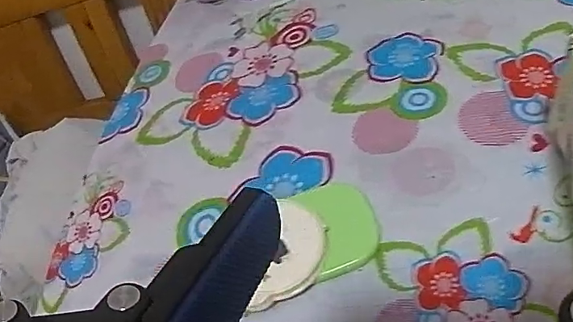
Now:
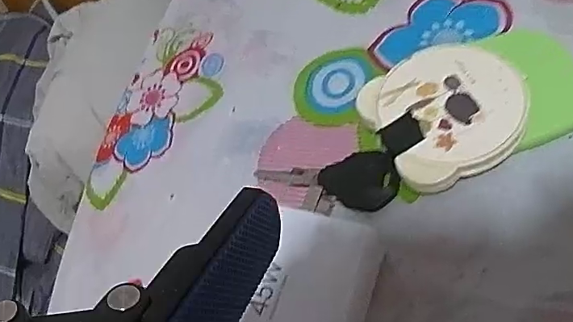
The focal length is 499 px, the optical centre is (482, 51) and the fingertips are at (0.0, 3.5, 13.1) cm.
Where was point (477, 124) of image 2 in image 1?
[285, 263]
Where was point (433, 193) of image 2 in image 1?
[256, 312]
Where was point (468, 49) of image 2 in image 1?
[289, 203]
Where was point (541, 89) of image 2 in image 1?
[340, 233]
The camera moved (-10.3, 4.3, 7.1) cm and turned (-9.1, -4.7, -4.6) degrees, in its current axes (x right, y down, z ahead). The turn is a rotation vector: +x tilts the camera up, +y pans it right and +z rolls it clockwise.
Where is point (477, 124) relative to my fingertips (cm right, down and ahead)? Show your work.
Match in image 1: (285, 263)
Lens distortion: too large to triangulate
Estimated depth ≈ 22.2 cm
Right of the camera = (x − centre x) × depth ÷ focal length = (477 − 482) × 22.2 ÷ 499 = -0.2 cm
Down from the camera = (y − centre y) × depth ÷ focal length = (124 − 51) × 22.2 ÷ 499 = 3.2 cm
From the fingertips = (right, down, depth) − fingertips = (-0.2, 3.2, 22.2) − (0.0, 3.5, 13.1) = (-0.2, -0.3, 9.1) cm
Between the fingers? no
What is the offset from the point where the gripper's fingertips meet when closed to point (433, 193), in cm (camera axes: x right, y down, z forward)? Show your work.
Match in image 1: (256, 312)
Lens distortion: too large to triangulate
Estimated depth ≈ 20.7 cm
Right of the camera ≈ -2.1 cm
Down from the camera ≈ 6.1 cm
From the fingertips = (right, down, depth) − fingertips = (-2.1, 6.1, 20.7) − (0.0, 3.5, 13.1) = (-2.1, 2.6, 7.6) cm
Between the fingers? no
